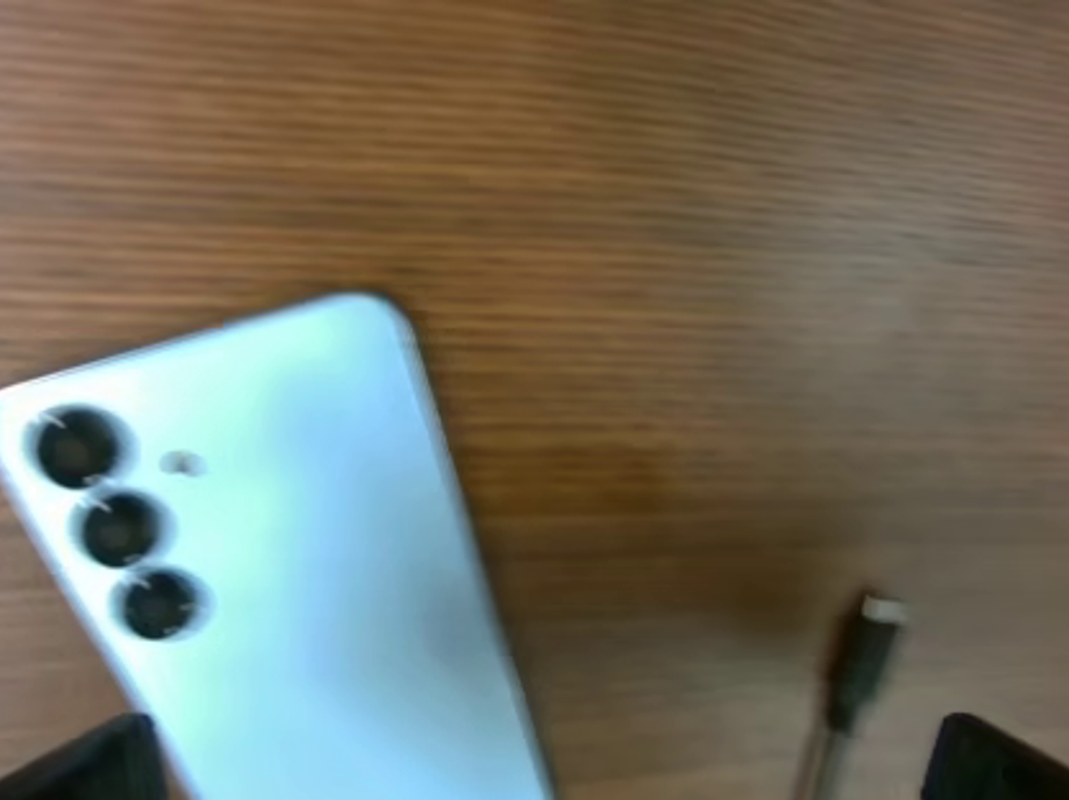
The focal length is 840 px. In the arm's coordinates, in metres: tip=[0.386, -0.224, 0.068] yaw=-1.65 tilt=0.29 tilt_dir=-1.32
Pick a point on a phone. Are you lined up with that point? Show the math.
Phone: at (224, 465)
Where the gripper would land: (442, 505)
Gap right in the picture ~ -0.038 m
Gap up in the picture ~ 0.013 m
Picture right, in the arm's axes = (cos(yaw), sin(yaw)) = (cos(-1.65), sin(-1.65)) = (-0.079, -0.997)
Picture up, in the arm's axes = (-sin(yaw), cos(yaw)) = (0.997, -0.079)
Move = gap right * picture right + gap up * picture up = -0.038 * (-0.079, -0.997) + 0.013 * (0.997, -0.079) = (0.016, 0.037) m
Goal = tip + move = (0.386, -0.224) + (0.016, 0.037) = (0.402, -0.187) m
Distance to move = sqrt(0.016**2 + 0.037**2) = 0.040 m
Lined up (within 0.02 m)? 0.040 >= 0.02, so no
